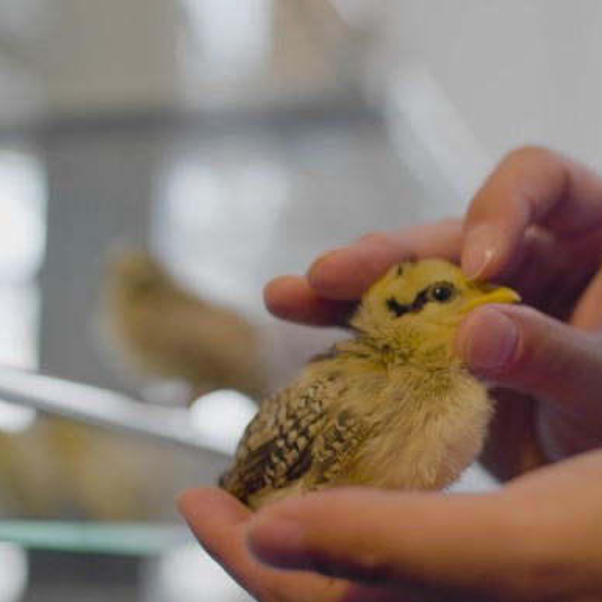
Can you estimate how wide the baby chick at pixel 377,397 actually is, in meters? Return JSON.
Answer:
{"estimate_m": 0.041}
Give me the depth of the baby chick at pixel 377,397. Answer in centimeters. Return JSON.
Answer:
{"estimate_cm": 34.7}
